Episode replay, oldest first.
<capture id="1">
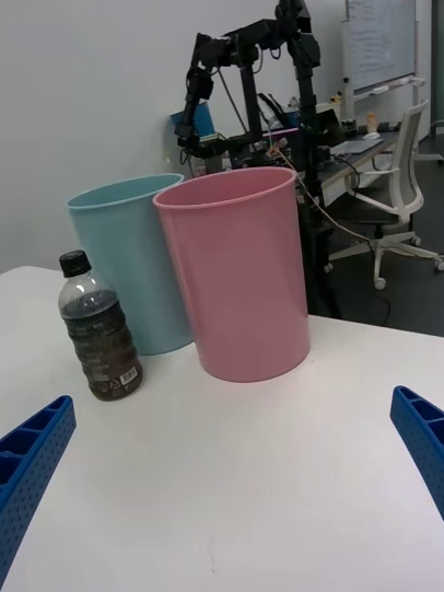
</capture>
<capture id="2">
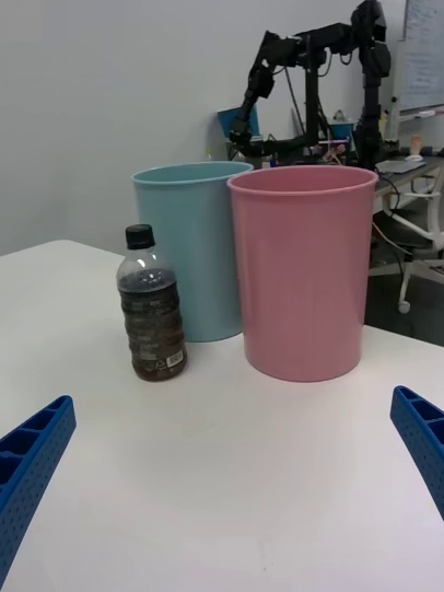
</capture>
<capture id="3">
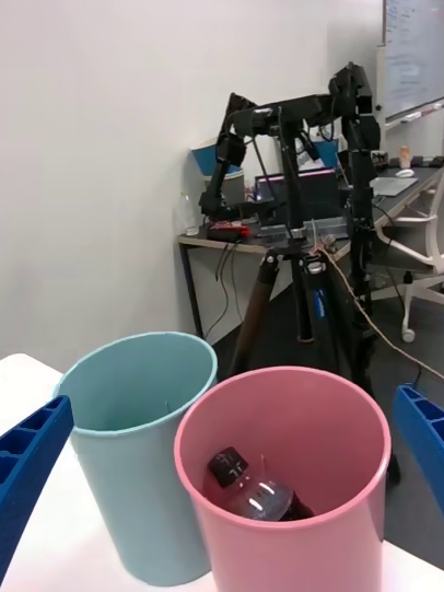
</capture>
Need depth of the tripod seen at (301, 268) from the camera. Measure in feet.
around 2.9 feet
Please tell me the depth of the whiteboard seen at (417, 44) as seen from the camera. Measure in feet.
around 10.7 feet
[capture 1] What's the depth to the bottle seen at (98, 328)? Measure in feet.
around 1.6 feet
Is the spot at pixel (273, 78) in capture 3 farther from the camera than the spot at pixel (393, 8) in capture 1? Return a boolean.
false
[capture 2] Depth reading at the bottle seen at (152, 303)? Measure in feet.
around 1.6 feet
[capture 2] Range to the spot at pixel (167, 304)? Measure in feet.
around 1.6 feet
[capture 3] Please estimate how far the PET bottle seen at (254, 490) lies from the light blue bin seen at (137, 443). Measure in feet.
around 0.4 feet
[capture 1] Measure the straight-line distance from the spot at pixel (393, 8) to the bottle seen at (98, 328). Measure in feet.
around 14.2 feet
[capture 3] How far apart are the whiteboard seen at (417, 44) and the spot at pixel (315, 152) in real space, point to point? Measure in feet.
around 5.4 feet
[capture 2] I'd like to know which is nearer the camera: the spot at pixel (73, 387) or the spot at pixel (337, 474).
the spot at pixel (337, 474)
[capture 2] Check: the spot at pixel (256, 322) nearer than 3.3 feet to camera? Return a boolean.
true
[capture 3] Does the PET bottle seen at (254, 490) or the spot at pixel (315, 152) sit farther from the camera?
the spot at pixel (315, 152)
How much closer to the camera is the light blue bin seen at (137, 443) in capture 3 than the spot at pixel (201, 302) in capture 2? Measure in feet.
0.7 feet
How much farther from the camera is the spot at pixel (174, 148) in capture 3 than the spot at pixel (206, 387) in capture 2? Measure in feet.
4.6 feet
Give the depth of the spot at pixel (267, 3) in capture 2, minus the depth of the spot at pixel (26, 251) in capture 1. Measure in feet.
1.8 feet
